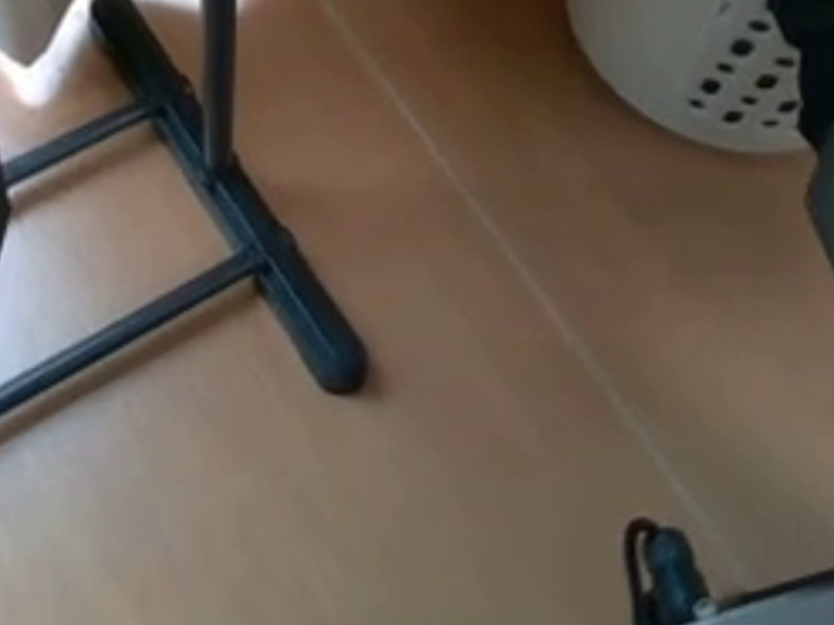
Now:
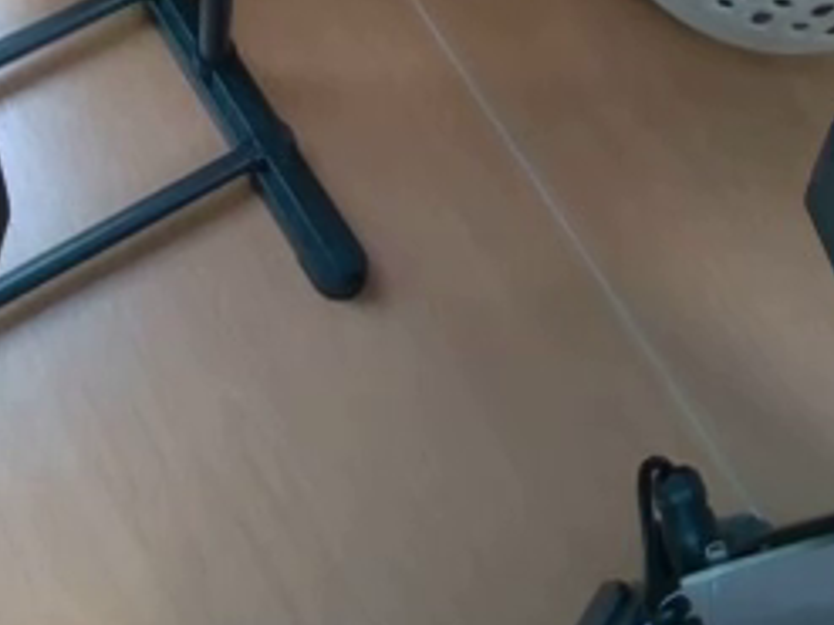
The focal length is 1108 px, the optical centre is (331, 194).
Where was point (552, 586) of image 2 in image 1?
out of view
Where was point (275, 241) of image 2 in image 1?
[278, 340]
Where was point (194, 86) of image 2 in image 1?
[199, 195]
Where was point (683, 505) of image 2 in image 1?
[671, 564]
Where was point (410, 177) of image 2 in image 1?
[406, 276]
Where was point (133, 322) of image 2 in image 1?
[143, 419]
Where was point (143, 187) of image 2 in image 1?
[153, 291]
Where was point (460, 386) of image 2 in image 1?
[461, 475]
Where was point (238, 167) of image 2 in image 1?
[241, 269]
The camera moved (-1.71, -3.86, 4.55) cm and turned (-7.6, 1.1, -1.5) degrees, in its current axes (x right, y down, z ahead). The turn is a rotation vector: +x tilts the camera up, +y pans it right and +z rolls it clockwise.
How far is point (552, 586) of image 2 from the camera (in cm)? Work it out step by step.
Match in image 1: out of view, so can't triangulate
Depth ≈ 78.2 cm
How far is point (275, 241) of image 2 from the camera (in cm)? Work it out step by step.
Match in image 1: (278, 340)
Lens distortion: small
Without the rotation = (278, 340) rotated by (7.6, -1.1, 1.5) degrees = (255, 191)
Disparity in y = 191 - 241 = -50 px
Pixels from centre = 191 - 194 = -3 px
Depth = (focal length · move down - pixels from centre · move ahead) / disparity = (1108 · (-3.86) - (-3) · 4.55) / (-50) = (-4276.88 - (-13.65)) / (-50) = -4263.23 / (-50) = 85.3 cm
